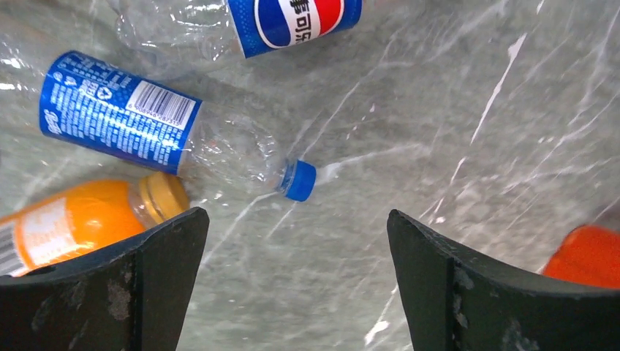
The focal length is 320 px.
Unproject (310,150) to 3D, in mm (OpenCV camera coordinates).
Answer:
(1, -23, 261)

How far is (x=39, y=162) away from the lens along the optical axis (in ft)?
0.75

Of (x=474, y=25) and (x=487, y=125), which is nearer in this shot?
(x=474, y=25)

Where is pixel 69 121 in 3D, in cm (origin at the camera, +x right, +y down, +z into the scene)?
(-13.3, -3.1, 17.3)

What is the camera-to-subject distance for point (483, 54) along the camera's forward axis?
265mm

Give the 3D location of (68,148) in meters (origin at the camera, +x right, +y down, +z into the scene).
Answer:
(-0.177, -0.022, 0.229)

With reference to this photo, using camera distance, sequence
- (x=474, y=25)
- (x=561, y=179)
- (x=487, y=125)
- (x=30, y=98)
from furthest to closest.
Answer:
(x=561, y=179) → (x=487, y=125) → (x=474, y=25) → (x=30, y=98)

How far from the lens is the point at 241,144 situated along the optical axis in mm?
208

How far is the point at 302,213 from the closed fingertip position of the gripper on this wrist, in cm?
12.7

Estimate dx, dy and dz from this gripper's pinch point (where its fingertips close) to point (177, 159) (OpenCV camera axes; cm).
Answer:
(-7.4, -2.8, 4.2)

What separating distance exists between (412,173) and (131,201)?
0.737ft

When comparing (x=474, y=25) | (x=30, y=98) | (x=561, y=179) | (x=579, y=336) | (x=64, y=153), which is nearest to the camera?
(x=579, y=336)

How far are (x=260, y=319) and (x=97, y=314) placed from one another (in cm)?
24.6

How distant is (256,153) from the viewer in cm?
21.4

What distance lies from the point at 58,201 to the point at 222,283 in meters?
0.14

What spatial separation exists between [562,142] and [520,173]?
2.00 inches

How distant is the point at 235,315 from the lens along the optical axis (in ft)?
0.95

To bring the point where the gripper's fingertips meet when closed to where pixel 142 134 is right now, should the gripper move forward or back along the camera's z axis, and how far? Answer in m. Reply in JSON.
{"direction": "forward", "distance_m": 0.032}

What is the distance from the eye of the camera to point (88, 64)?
17.6 cm

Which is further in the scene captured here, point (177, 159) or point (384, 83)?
point (384, 83)

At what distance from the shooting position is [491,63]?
0.881 ft

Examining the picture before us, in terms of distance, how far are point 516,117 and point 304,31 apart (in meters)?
0.22

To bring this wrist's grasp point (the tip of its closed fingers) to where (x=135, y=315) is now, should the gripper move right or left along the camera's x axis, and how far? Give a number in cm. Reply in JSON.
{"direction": "left", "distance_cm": 4.3}

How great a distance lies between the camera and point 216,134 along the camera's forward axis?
19.9 cm

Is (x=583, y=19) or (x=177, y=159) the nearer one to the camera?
(x=177, y=159)

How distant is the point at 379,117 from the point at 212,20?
0.15 metres

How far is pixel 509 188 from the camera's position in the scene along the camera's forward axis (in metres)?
0.31
